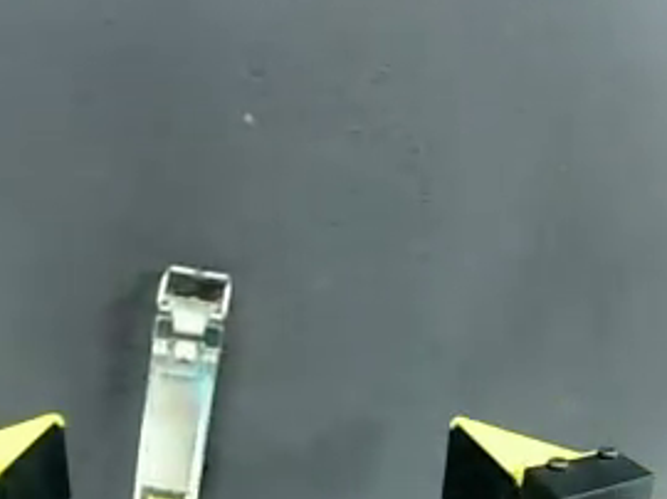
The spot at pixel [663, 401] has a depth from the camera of 135 millimeters.
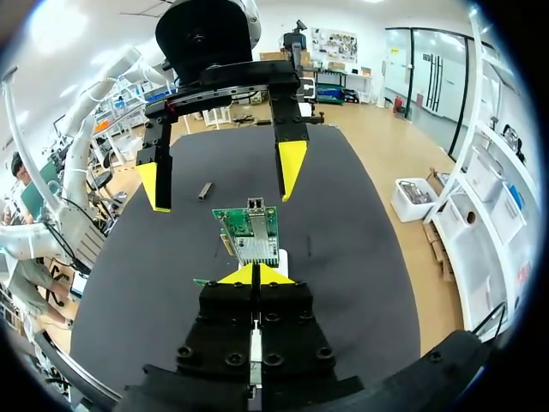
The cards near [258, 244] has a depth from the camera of 204 millimeters.
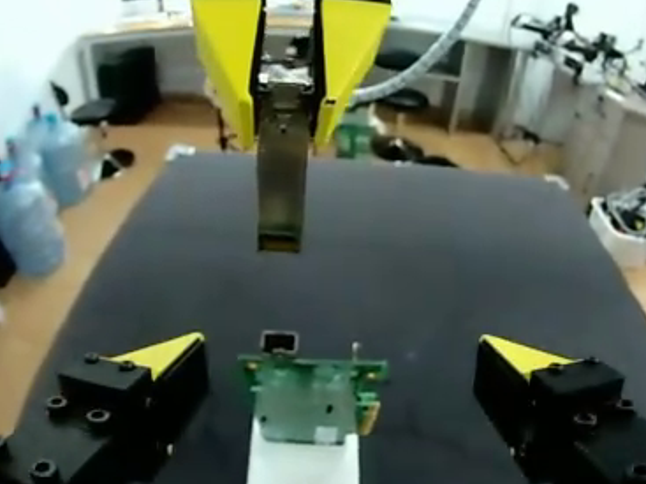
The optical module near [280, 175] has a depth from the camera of 99 millimeters.
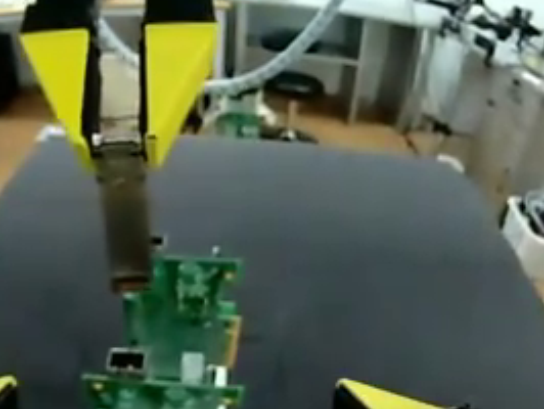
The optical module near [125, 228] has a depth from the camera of 144 millimeters.
